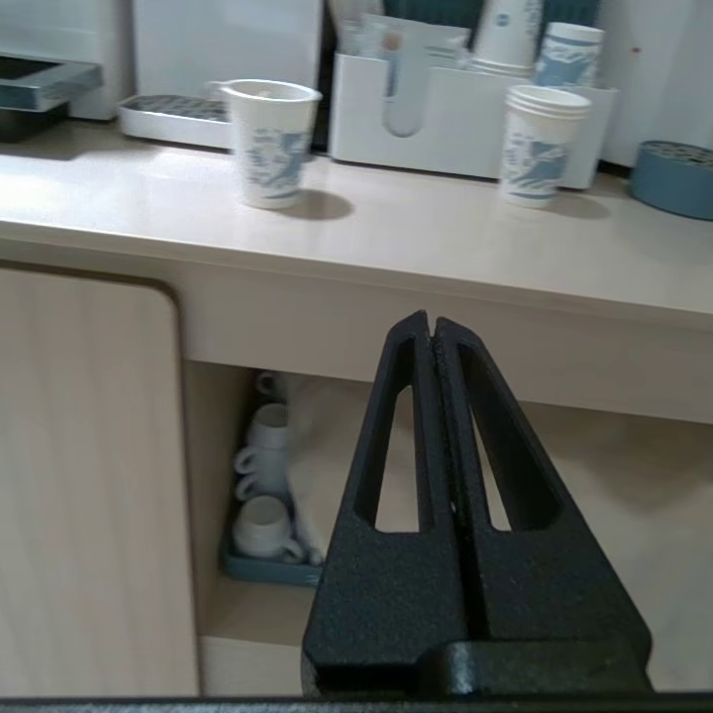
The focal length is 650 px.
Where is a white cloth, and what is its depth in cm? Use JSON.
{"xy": [712, 501], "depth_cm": 73.6}
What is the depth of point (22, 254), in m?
0.472
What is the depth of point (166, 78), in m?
0.697
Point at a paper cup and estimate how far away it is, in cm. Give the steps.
Position in the image: (570, 41)
Edges: (541, 51), (597, 62)
Size in pixels = sqrt((597 - 541)**2 + (62 - 51)**2) = 57 px
Actual size ~ 5.6 cm
Distance from the camera = focal length * actual size / size in pixels = 650 * 5.6 / 57 = 63.9 cm
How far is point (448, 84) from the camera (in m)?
0.626
